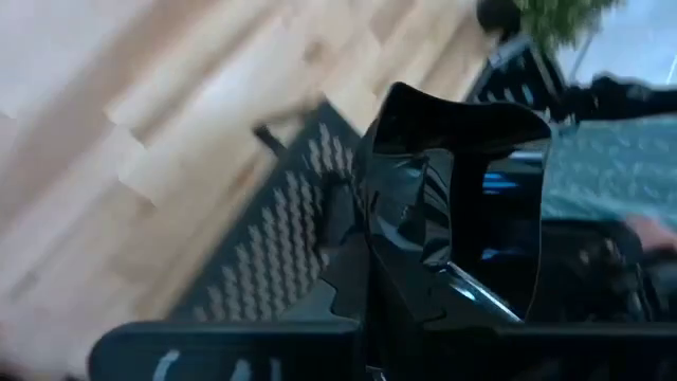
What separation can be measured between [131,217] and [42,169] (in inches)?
3.16

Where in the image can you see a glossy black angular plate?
(455, 201)

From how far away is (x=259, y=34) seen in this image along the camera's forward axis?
1.304 feet

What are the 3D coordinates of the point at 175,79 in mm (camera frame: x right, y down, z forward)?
(-171, -117, 351)

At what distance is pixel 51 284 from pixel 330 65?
0.383m

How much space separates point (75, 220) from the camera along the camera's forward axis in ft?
1.019

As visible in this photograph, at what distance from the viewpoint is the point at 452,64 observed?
593 mm

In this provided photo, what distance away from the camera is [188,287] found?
0.226 metres

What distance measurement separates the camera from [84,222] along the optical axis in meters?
0.314

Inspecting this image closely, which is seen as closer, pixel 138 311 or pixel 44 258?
pixel 44 258

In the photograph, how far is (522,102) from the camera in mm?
797

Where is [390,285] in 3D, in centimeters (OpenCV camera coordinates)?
(1.1, 2.0, 7.6)

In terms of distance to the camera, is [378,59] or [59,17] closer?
[59,17]

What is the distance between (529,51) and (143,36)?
2.298 feet

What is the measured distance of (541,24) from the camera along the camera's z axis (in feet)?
1.705

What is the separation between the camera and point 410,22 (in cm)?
53.3

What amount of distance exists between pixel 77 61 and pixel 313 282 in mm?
288
